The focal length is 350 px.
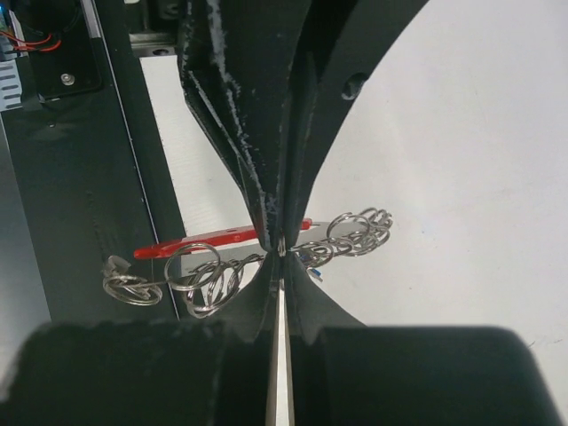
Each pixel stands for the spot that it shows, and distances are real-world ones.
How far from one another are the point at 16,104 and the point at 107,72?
105 mm

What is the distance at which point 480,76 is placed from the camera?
1.645ft

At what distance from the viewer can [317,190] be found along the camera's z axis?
0.447 m

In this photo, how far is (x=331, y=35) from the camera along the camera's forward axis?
8.5 cm

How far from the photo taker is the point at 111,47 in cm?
41.5

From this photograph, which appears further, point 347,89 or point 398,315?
point 398,315

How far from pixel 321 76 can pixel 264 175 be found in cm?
4.1

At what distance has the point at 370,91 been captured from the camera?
46.9 centimetres

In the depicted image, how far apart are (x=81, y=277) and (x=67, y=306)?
0.035m

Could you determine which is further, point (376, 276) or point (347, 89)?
point (376, 276)

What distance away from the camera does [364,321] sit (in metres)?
0.445

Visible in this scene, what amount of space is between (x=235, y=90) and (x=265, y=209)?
0.185 ft

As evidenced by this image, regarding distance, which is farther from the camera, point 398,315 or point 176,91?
point 398,315

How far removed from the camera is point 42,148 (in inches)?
15.32

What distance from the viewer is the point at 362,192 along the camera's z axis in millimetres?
457

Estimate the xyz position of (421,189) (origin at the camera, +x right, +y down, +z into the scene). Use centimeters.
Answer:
(18.6, -3.9, 47.2)

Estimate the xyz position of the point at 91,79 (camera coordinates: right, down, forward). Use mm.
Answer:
(-226, -162, 402)

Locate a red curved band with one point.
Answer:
(209, 240)
